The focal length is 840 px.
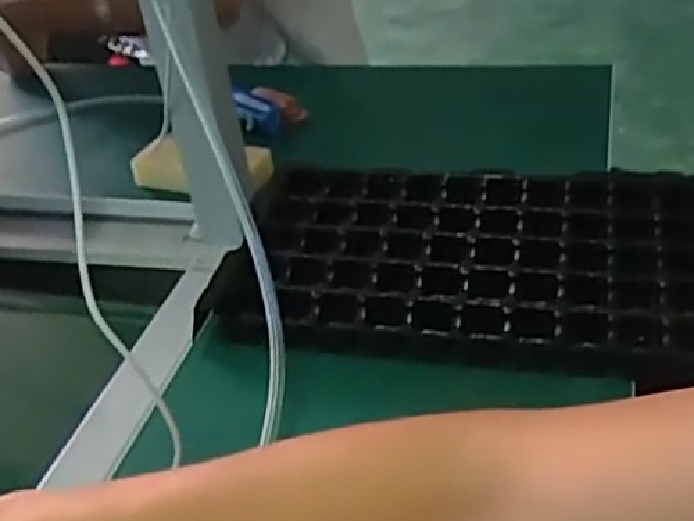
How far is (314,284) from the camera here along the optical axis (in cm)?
59.2

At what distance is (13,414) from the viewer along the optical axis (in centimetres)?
88.4

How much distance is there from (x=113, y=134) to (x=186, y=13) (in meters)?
0.336

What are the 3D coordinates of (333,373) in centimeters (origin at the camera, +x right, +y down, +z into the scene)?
(-0.9, 7.5, 56.3)

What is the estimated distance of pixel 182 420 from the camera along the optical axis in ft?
1.831

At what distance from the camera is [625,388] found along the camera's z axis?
1.720ft

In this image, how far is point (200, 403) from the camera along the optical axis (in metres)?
0.560

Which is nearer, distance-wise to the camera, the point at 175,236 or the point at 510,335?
the point at 510,335

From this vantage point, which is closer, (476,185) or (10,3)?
(476,185)

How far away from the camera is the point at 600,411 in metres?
0.327

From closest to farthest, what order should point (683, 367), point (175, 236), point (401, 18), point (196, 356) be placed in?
point (683, 367) → point (196, 356) → point (175, 236) → point (401, 18)

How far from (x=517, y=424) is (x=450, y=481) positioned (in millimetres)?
35

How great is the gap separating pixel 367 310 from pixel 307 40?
0.651 meters

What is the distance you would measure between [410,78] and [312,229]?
1.165ft

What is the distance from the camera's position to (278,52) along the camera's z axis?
1.159 meters

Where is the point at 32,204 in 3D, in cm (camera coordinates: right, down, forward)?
(-30.6, -5.4, 81.6)

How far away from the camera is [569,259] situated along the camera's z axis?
0.586 metres

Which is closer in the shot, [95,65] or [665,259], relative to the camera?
[665,259]

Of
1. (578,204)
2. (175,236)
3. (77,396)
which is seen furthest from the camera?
(77,396)

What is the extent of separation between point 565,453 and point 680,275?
0.292 meters

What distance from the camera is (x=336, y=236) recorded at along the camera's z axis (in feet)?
2.082

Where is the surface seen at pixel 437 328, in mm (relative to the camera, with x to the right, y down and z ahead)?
(60, 45, 558)

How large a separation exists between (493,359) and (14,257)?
0.474m
